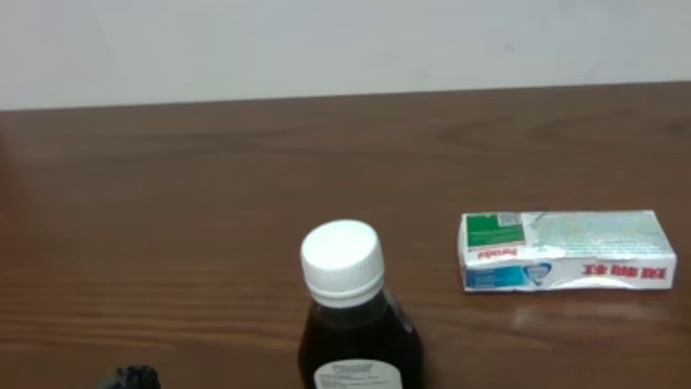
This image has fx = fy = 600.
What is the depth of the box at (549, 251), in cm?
33.7
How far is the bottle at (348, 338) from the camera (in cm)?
24.7
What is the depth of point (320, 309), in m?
0.228
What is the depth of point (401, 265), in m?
0.380
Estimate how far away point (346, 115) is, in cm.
57.2
